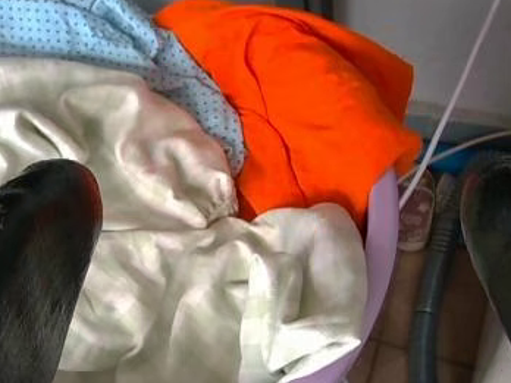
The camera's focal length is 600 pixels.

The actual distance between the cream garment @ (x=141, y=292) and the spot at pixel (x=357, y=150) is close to 14cm.
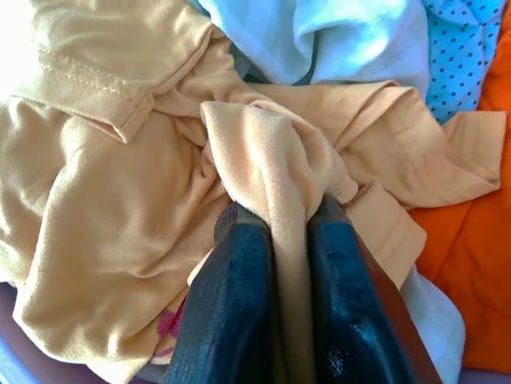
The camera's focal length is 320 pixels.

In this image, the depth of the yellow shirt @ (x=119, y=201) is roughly 10cm.
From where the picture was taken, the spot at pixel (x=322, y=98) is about 15cm away.
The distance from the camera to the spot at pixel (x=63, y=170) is 10cm.
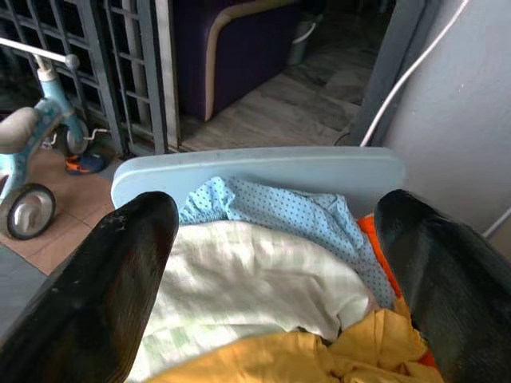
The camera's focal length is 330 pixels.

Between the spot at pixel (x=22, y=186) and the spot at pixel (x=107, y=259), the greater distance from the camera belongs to the spot at pixel (x=22, y=186).
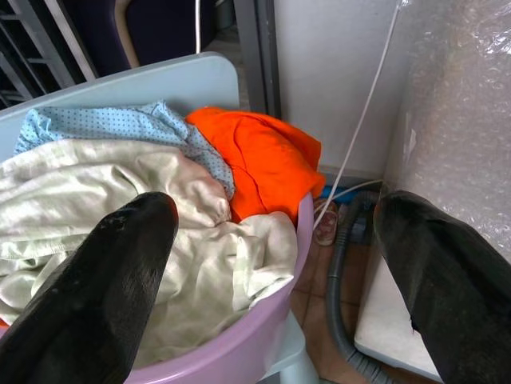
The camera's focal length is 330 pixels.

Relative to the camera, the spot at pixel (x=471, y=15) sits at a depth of 21cm.
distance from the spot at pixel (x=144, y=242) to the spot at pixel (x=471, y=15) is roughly 25cm
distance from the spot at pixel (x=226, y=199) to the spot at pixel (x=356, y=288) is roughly 62cm
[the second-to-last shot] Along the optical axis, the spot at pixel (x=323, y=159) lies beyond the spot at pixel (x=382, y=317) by 8cm.
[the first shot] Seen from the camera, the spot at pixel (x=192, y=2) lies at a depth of 40cm.
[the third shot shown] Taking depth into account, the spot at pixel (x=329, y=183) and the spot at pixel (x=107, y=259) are 36cm apart.
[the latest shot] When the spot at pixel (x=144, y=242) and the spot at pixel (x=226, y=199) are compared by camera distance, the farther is the spot at pixel (x=226, y=199).
